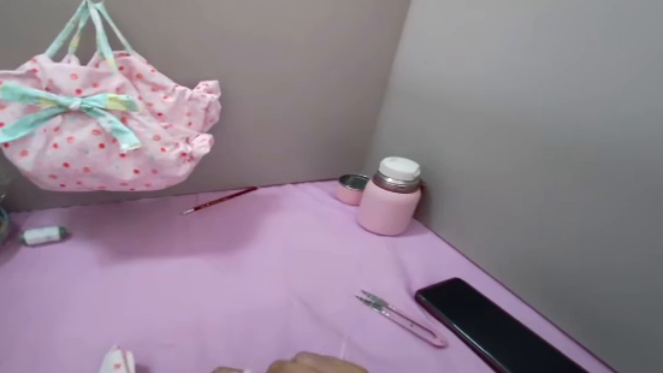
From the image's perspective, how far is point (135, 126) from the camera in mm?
374

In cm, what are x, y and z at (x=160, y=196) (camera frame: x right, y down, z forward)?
(-30.2, 2.7, 63.2)

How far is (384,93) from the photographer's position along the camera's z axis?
0.650 meters

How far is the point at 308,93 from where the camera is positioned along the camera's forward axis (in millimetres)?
606

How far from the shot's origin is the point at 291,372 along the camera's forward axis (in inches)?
11.21

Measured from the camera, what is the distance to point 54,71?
1.033ft

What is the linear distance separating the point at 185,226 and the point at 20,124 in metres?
0.313

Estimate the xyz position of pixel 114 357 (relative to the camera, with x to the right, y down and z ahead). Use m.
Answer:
(-0.194, 0.203, 0.338)

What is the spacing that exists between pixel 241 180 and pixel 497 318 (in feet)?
1.391

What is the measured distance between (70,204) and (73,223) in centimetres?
4.5

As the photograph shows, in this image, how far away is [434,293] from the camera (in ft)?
1.754

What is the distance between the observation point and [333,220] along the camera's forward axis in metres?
0.640

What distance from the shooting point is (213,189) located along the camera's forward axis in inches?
26.52

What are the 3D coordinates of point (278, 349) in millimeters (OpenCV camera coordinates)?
(-59, 219, 423)

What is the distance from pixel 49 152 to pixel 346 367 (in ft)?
1.223

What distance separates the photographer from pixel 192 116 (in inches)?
17.70
